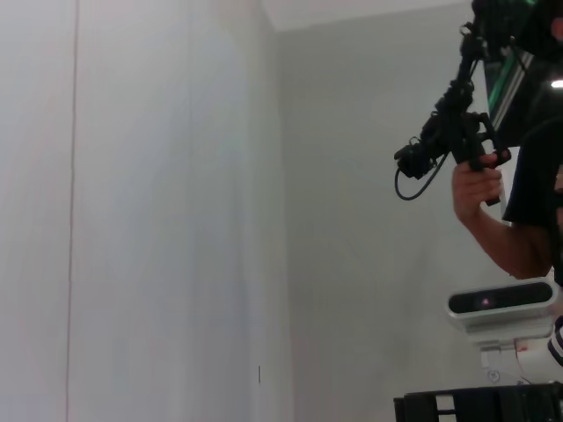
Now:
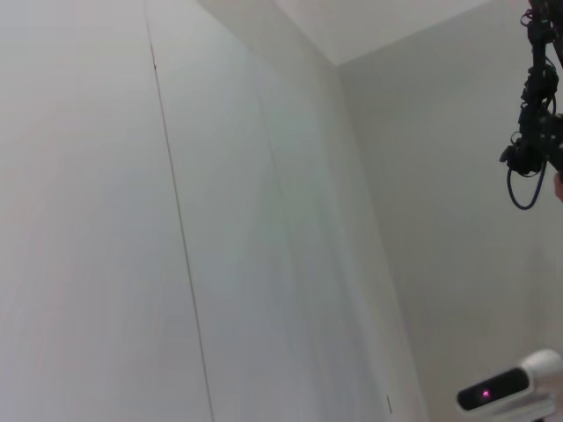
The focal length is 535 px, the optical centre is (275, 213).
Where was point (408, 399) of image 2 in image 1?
[278, 371]
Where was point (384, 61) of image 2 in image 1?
[324, 35]
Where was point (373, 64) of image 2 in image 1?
[313, 36]
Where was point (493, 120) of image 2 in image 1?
[413, 119]
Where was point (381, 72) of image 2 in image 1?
[319, 46]
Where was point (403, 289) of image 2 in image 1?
[295, 265]
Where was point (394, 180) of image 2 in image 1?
[309, 157]
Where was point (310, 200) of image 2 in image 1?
[223, 155]
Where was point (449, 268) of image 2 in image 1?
[342, 252]
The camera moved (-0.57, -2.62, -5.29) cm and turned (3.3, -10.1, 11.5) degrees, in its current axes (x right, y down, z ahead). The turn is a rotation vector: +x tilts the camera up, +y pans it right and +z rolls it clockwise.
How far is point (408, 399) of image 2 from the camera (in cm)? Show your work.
In image 1: (278, 371)
Lens distortion: small
With the camera's turn undone = (278, 371) rotated by (-3.3, 10.1, -11.5) degrees = (410, 395)
Disparity in y = 395 - 399 = -4 px, too small to triangulate
Depth ≈ 152.0 cm
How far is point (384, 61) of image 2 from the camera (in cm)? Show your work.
In image 1: (324, 35)
Lens distortion: small
With the camera's turn undone = (324, 35) rotated by (-3.3, 10.1, -11.5) degrees = (385, 49)
Disparity in y = 49 - 61 = -12 px
Pixels from centre = 49 - 213 = -164 px
Depth = (focal length * move down - pixels from centre * move ahead) / disparity = (535 * (-2.62) - (-164) * (-5.29)) / (-12) = (-1401.7 - 867.56) / (-12) = -2269.26 / (-12) = 189.1 cm
